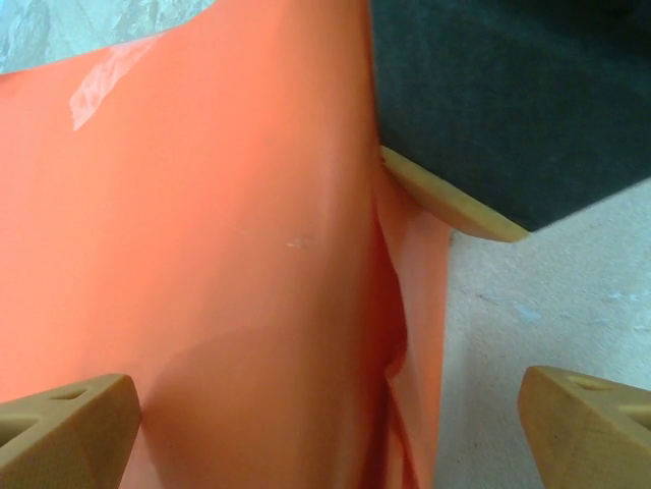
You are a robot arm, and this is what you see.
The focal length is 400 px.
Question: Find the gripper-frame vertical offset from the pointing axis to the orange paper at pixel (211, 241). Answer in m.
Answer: Up 0.028 m.

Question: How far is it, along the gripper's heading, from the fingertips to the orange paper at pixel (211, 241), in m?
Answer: 0.020 m.

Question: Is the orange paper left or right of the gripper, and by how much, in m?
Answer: Left 0.029 m.

